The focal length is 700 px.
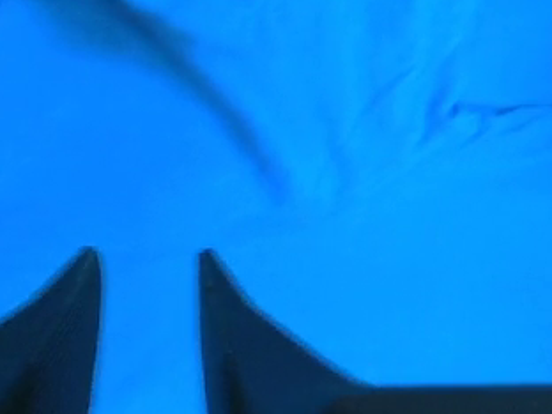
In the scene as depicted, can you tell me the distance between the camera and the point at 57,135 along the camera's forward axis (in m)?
0.205

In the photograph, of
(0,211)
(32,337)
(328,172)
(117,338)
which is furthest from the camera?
(328,172)

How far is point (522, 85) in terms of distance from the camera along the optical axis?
286 millimetres

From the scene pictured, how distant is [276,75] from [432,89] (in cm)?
6.4

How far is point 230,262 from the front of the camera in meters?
0.245

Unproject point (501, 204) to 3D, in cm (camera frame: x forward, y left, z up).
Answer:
(29.5, -9.0, 0.1)

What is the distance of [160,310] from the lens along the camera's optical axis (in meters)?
0.236

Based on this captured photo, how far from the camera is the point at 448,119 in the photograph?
26.8 cm

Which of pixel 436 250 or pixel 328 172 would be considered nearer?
pixel 328 172

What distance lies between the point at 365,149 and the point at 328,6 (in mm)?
53

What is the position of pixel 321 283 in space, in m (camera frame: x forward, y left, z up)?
(0.265, -0.016, -0.029)

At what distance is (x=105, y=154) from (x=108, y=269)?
0.039m

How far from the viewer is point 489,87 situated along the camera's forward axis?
277 mm

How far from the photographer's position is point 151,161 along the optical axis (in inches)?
8.71

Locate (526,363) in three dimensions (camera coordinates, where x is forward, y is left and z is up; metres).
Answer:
(0.326, -0.109, -0.069)

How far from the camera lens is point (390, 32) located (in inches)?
9.77

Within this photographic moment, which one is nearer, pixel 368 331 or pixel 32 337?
pixel 32 337

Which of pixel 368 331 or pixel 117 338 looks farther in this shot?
pixel 368 331

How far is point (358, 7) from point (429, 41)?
1.27 inches

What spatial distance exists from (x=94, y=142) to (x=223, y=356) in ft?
0.452

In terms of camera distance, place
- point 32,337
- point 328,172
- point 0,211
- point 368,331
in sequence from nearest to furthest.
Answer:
point 32,337
point 0,211
point 328,172
point 368,331

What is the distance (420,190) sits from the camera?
0.273 m

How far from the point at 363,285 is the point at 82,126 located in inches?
4.97
